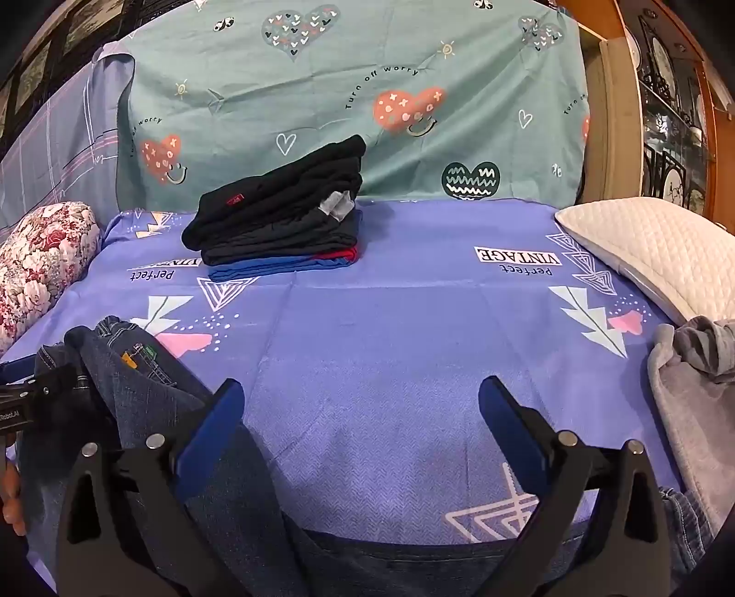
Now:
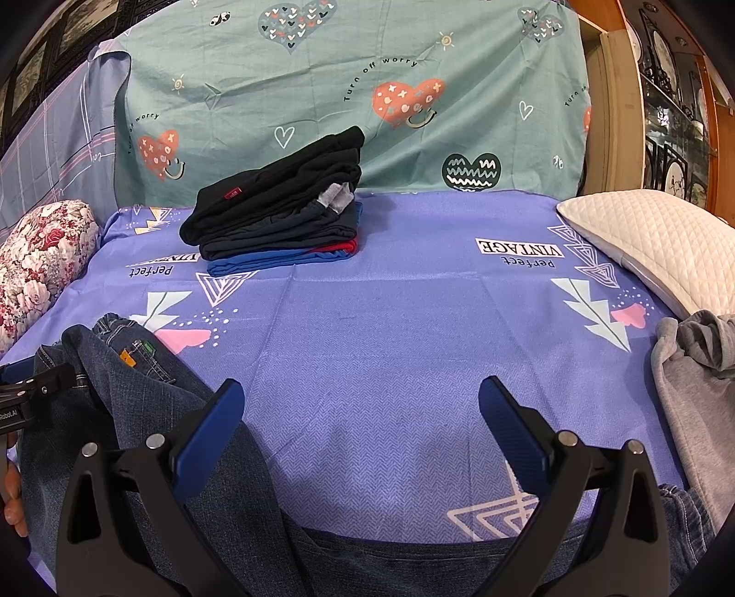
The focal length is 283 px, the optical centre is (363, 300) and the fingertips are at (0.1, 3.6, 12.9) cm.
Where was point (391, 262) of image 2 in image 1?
[391, 270]
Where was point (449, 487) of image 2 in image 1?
[447, 491]
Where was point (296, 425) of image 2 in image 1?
[297, 429]
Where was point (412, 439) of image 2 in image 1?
[410, 444]
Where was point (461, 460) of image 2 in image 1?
[459, 464]
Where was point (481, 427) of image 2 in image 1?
[478, 432]
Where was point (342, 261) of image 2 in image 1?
[342, 269]
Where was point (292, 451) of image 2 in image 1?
[292, 455]
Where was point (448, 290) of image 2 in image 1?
[446, 297]
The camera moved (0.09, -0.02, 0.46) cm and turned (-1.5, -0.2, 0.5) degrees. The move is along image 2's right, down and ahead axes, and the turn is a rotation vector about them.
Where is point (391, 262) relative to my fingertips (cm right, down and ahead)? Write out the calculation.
Match in image 1: (391, 270)
Lens distortion: small
Without the rotation = (391, 270) rotated by (1.5, 0.2, -0.5) degrees = (392, 262)
Parallax in x = 392 - 391 = 1 px, too small to triangulate
Depth ≈ 37.8 cm
Right of the camera = (x - centre x) × depth / focal length = (391 - 363) × 37.8 / 283 = 3.7 cm
Down from the camera = (y - centre y) × depth / focal length = (262 - 300) × 37.8 / 283 = -5.1 cm
From the fingertips = (right, down, depth) - fingertips = (3.7, -5.1, 37.8) - (0.1, 3.6, 12.9) = (3.6, -8.7, 24.9) cm
Would the fingertips close on that exact spot? no
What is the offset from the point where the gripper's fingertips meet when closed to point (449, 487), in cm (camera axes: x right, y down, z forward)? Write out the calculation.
Match in image 1: (447, 491)
Lens distortion: too large to triangulate
Depth ≈ 14.5 cm
Right of the camera ≈ 5.4 cm
Down from the camera ≈ 12.0 cm
From the fingertips = (right, down, depth) - fingertips = (5.4, 12.0, 14.5) - (0.1, 3.6, 12.9) = (5.3, 8.4, 1.6) cm
Would the fingertips close on that exact spot? no
